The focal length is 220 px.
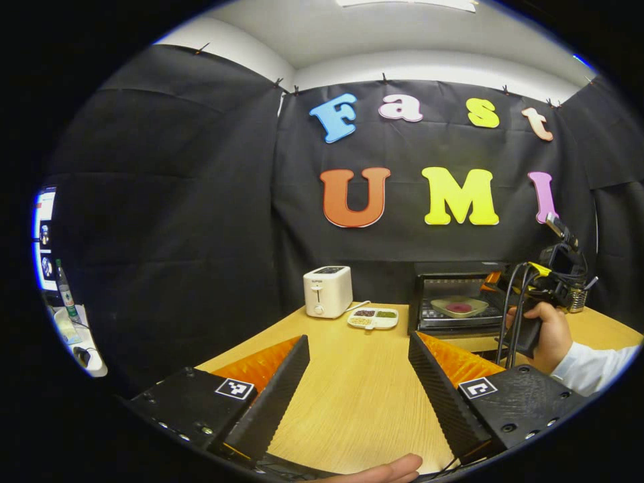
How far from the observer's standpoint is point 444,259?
2.446 feet

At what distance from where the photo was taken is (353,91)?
882mm

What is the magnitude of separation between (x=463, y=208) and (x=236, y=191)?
36.23 inches

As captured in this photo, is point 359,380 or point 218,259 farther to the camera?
point 218,259

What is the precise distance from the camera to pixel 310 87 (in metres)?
0.960

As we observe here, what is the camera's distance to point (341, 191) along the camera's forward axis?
2.931ft

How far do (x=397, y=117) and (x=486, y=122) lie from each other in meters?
0.463

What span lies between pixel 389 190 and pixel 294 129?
0.598 metres

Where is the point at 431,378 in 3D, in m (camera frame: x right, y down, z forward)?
(0.054, 0.084, 0.081)

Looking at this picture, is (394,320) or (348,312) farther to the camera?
(348,312)

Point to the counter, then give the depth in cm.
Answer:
(356,402), 25.0 cm

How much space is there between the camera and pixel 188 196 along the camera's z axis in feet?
2.112

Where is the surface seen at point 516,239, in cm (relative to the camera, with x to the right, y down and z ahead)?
(78.9, -1.4, 61.5)

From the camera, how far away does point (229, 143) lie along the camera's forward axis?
2.402 feet

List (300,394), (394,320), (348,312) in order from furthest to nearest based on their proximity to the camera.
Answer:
1. (348,312)
2. (394,320)
3. (300,394)

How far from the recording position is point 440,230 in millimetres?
754

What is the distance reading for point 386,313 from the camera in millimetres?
629

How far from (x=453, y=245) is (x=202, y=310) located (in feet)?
3.341
